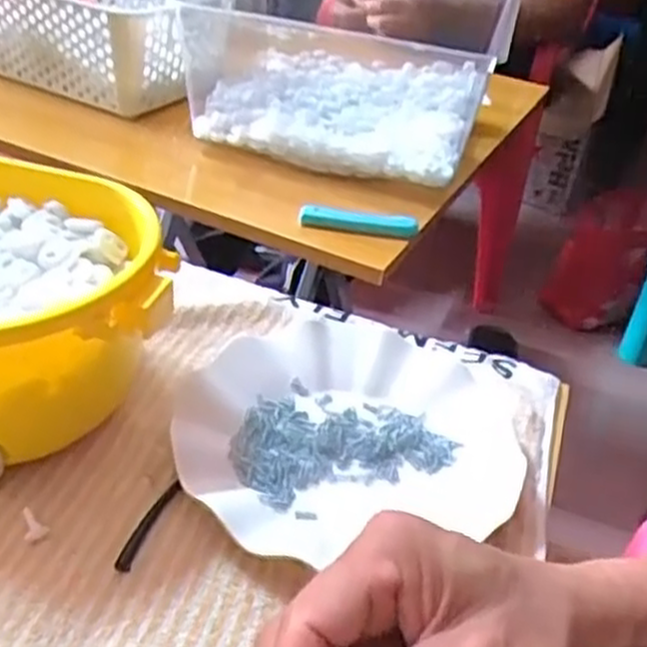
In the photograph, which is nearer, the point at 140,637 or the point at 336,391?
the point at 140,637

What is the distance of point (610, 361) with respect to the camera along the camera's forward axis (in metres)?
1.442

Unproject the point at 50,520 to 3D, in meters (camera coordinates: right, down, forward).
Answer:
(-0.130, 0.094, 0.375)

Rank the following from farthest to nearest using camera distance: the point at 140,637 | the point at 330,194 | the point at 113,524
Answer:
the point at 330,194, the point at 113,524, the point at 140,637

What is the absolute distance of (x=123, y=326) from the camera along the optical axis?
36.4 cm

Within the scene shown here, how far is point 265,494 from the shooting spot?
396 millimetres

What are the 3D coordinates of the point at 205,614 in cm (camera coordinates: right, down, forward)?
(-5.2, 12.9, 35.0)

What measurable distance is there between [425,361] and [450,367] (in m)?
0.016

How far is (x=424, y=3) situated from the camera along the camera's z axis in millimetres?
1043

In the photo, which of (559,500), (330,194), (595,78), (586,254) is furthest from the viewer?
(595,78)

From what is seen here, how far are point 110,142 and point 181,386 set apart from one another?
40.0 centimetres

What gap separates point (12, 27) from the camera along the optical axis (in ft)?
2.619

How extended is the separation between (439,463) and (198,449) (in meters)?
0.132

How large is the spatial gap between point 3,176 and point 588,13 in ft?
4.830

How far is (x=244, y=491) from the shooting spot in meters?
0.392

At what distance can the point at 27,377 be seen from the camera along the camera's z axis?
0.356m

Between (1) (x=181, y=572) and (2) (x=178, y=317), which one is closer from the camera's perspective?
(1) (x=181, y=572)

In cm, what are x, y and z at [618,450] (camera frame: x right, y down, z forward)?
(51.3, 22.1, 138.1)

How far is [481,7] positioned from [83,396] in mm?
840

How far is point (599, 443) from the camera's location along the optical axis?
4.544 ft

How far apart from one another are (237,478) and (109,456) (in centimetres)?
7.0

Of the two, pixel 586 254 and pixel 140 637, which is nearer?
pixel 140 637

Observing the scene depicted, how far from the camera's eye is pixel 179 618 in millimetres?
347
